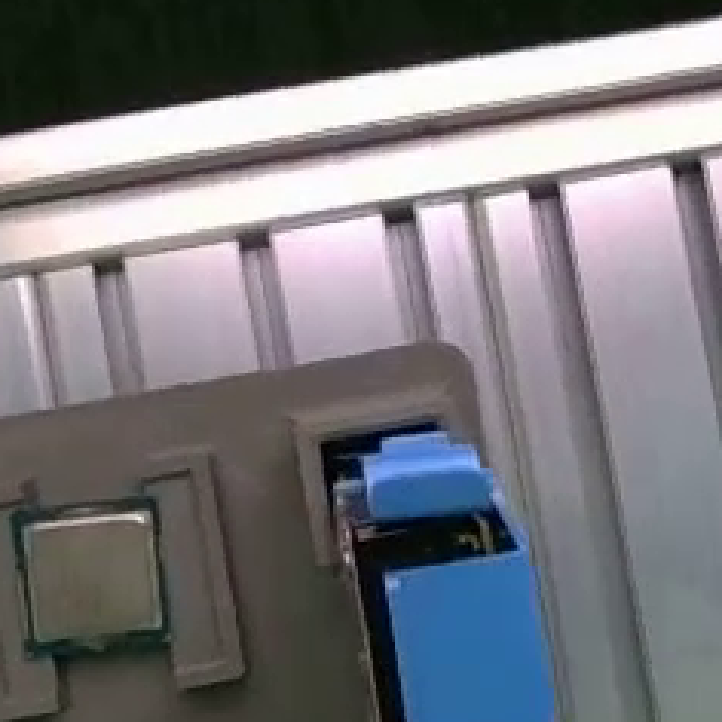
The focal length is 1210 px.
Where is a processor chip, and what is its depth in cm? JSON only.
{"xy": [93, 595], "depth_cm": 29.9}
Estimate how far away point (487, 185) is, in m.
0.33
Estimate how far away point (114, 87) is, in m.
1.10
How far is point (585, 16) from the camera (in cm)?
112.4
